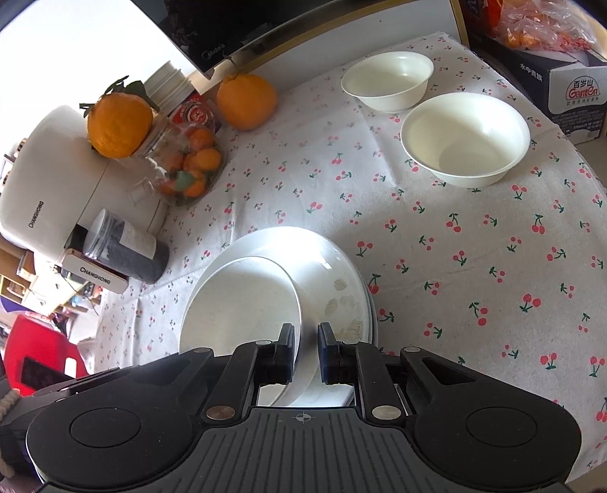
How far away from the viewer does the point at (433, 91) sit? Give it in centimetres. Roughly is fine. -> 27 centimetres
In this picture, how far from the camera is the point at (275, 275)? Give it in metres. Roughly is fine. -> 0.16 metres
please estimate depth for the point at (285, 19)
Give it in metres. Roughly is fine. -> 0.30 metres
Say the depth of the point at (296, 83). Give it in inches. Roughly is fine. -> 17 inches
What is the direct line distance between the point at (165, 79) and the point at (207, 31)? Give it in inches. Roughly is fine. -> 4 inches
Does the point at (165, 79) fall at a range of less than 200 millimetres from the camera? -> no
